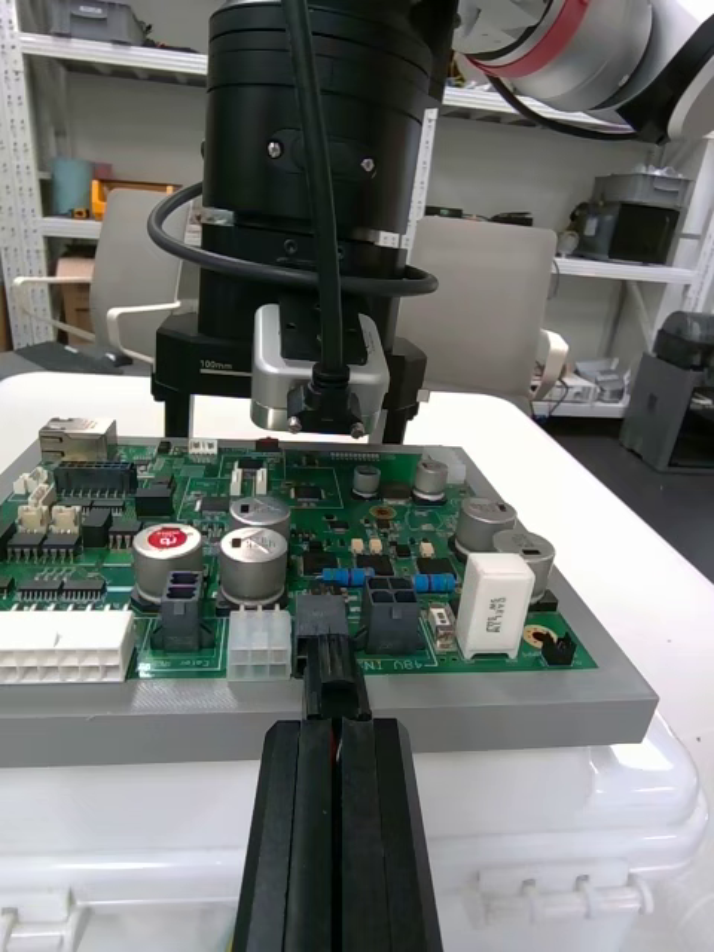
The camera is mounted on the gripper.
Input: How distant is the black socket at (319, 619) from the white connector at (67, 647)? (in m) Tell me briefly.
Output: Looks like 0.06 m.
